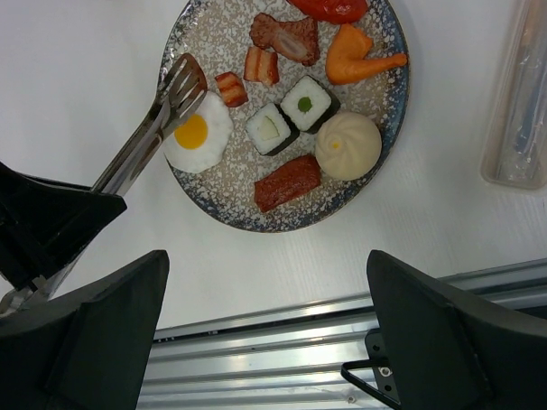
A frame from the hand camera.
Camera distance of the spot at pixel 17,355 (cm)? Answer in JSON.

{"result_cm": 6.2}

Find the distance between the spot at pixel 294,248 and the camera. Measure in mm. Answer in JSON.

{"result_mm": 372}

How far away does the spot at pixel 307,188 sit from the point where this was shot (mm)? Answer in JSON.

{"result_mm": 341}

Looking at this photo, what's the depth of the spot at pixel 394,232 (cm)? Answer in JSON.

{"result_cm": 33.1}

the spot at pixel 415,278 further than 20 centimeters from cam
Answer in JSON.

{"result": false}

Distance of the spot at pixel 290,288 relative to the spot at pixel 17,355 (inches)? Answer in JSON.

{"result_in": 13.0}

